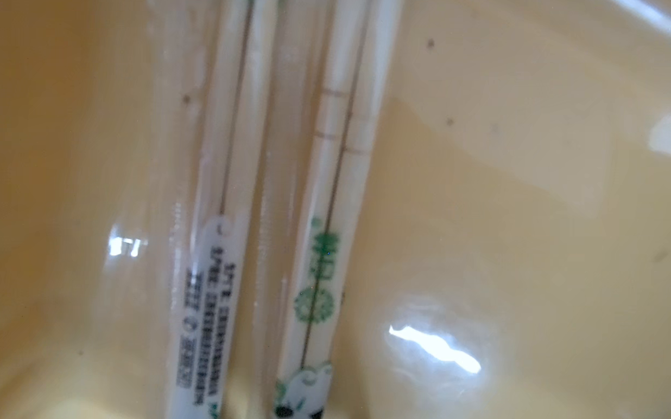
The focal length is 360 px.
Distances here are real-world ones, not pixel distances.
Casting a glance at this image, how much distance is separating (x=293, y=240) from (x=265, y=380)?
35mm

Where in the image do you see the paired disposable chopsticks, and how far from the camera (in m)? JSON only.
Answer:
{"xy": [327, 223], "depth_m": 0.072}

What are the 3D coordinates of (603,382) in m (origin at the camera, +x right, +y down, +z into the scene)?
(0.061, 0.038, 0.088)

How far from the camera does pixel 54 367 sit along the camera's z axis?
0.081 m

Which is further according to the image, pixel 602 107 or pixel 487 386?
pixel 487 386

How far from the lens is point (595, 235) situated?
0.246 ft

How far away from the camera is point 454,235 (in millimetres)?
74

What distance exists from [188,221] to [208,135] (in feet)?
0.055

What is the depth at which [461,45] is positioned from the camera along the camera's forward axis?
0.063 metres

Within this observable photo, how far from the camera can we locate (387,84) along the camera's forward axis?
0.213 ft

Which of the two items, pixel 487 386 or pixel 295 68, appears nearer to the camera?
pixel 295 68

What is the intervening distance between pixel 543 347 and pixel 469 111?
0.053 meters

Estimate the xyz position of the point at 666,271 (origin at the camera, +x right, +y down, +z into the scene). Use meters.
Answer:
(0.065, 0.012, 0.078)

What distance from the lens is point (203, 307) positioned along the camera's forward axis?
0.245 feet

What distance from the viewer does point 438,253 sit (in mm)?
76

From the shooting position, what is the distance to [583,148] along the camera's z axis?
6.9 cm
